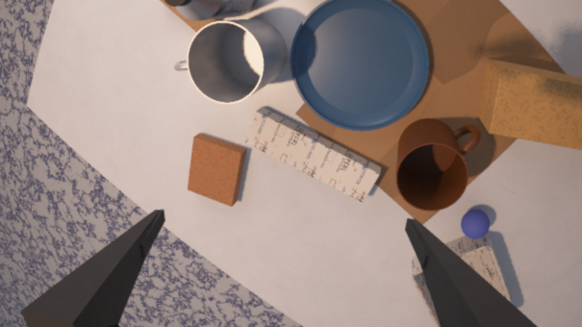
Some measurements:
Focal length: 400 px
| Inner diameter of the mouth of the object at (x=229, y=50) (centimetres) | 8.8 cm |
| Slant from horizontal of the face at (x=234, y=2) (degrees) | 90° |
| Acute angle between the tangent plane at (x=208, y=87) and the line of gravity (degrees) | 0° |
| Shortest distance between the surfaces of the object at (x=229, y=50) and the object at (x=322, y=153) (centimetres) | 2.8 cm |
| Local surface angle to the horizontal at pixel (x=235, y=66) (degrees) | 1° |
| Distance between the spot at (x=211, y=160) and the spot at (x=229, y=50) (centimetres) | 15.6 cm |
